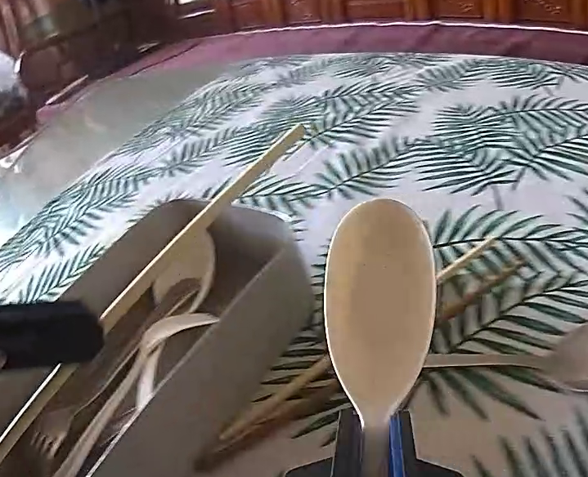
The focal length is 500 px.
**Guess how far the point at (213, 431) is from the lens. Use mm.**
about 231 millimetres

**At what distance from the camera does the point at (502, 324) appear? Use mm.**
about 244 millimetres

**Find the distance between the point at (436, 432) and the camera. Use mm.**
about 206 millimetres

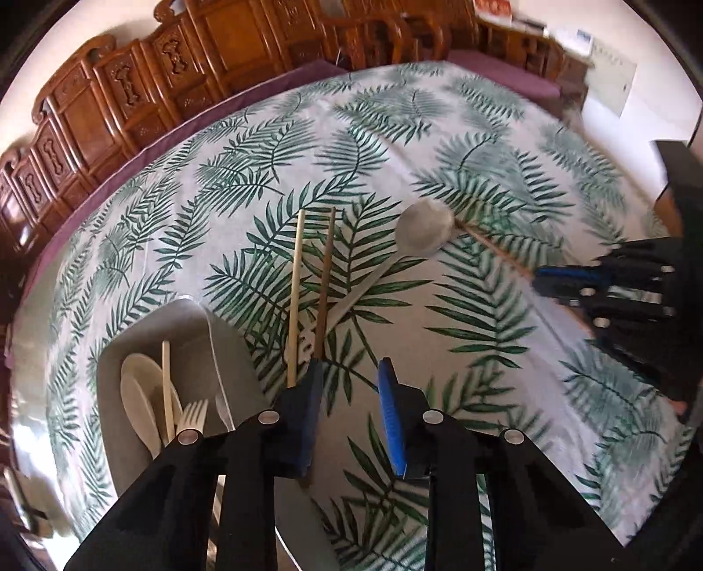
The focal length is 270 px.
**Guess how far the point at (507, 99) is from the lens. Use mm.**
about 316 millimetres

**At what distance from the camera does the point at (314, 128) appear? Use mm.**
about 302 millimetres

**Find the distance between the point at (342, 397) and the camera. Use mm.**
about 160 millimetres

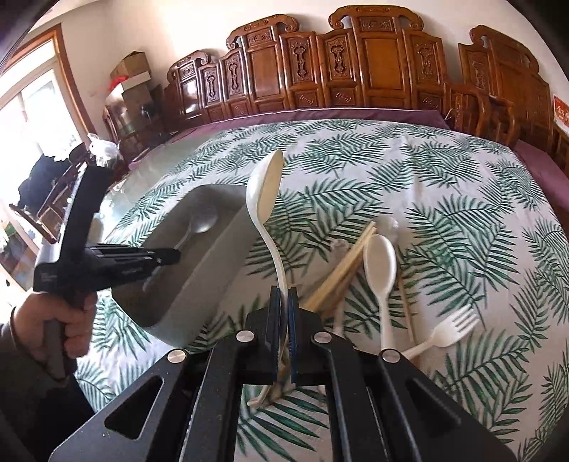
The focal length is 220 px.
**Guess how far the point at (202, 98) is from the lens. Use mm.**
about 1339 millimetres

**At what distance from the camera does the point at (308, 111) appear? Use mm.**
about 1010 millimetres

**Find the distance between the point at (198, 316) and the camera. Use mm.**
about 197 millimetres

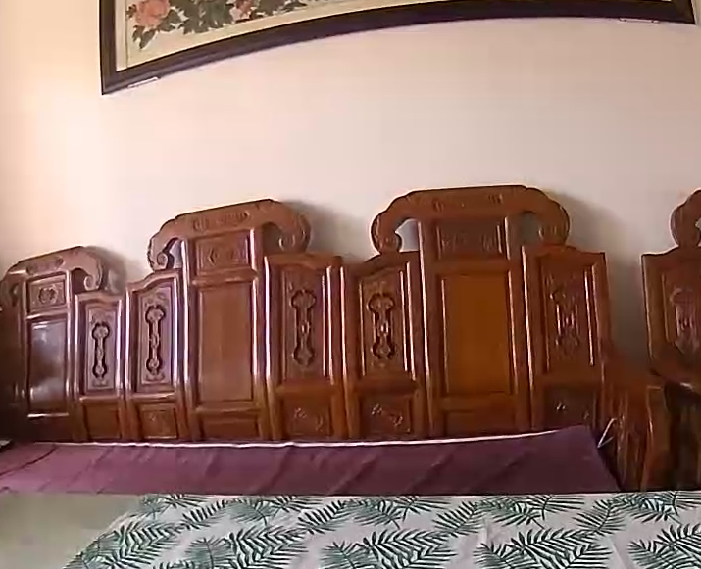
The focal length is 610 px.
**Guess how far the point at (110, 204) is from the lens. Use mm.**
about 1891 millimetres

**At what distance from the camera does the point at (684, 30) appear? Use mm.**
about 1425 millimetres

**Find the distance between the point at (18, 308) and the camera. Use mm.**
about 1965 millimetres

